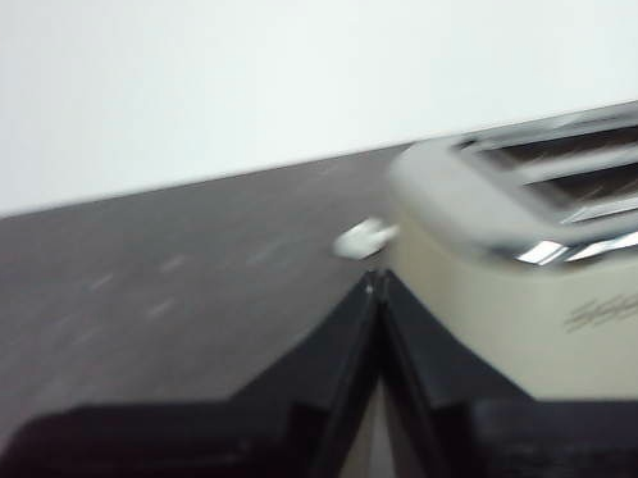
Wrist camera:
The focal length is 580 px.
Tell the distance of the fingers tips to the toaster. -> The toaster sits 0.154 meters from the gripper's fingertips.
